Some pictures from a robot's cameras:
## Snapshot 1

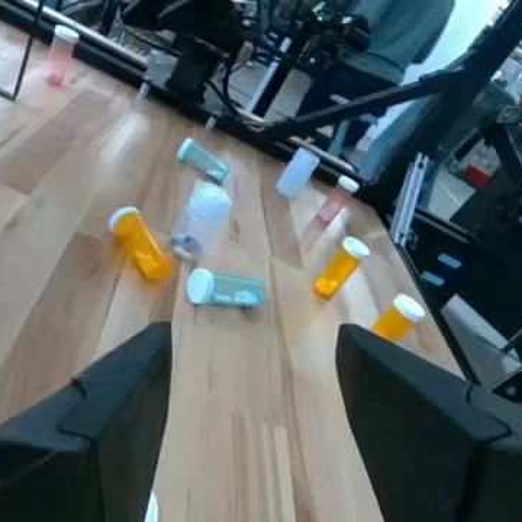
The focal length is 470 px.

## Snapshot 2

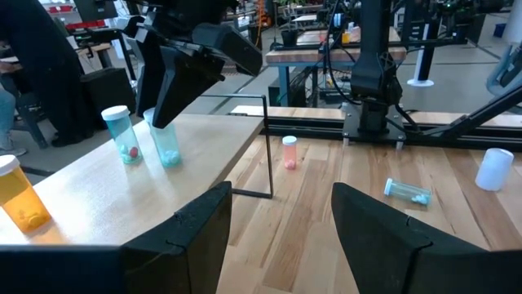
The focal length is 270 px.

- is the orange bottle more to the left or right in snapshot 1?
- left
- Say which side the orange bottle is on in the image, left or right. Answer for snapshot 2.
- left
